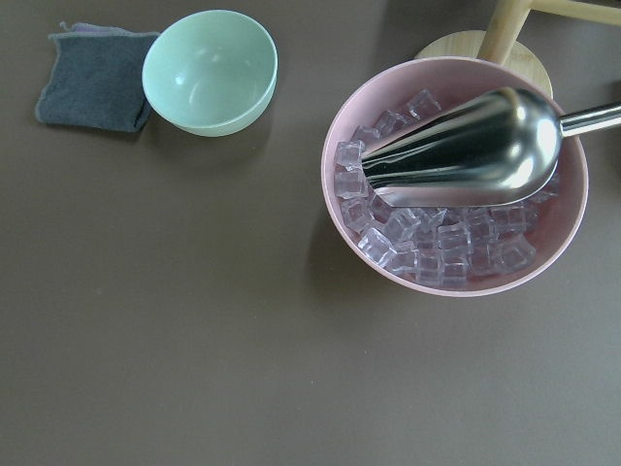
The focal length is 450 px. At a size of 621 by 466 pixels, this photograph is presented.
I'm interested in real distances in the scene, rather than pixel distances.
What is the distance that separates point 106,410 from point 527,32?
568 mm

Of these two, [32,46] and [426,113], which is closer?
[426,113]

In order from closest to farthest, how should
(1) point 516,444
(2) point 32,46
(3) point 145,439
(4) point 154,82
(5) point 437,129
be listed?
(5) point 437,129 < (1) point 516,444 < (3) point 145,439 < (4) point 154,82 < (2) point 32,46

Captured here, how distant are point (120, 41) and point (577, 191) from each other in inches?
19.30

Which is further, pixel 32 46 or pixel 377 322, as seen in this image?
pixel 32 46

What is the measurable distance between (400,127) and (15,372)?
0.427 metres

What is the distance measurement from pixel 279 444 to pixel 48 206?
0.337 metres

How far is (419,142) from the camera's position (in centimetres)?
35.3

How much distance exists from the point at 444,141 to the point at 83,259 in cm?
36.1

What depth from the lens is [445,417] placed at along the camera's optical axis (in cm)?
38.3

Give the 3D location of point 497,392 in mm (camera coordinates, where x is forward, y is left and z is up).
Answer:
(385, -160, -139)

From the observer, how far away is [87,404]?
0.411 metres

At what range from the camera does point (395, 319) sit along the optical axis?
409 millimetres

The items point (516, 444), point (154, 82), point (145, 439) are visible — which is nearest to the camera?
point (516, 444)

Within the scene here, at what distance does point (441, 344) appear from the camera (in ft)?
1.313

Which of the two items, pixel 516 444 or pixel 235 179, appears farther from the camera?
pixel 235 179

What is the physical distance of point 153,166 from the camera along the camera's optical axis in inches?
18.67

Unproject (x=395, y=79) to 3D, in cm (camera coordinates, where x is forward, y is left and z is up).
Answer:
(37.8, -7.1, 12.9)

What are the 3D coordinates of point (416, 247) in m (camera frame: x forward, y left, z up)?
(0.367, -0.086, -0.013)

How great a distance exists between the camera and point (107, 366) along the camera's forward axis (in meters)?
0.419

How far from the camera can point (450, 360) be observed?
0.396 m

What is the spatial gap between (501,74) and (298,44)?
9.08 inches

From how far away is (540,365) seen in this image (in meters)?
0.388
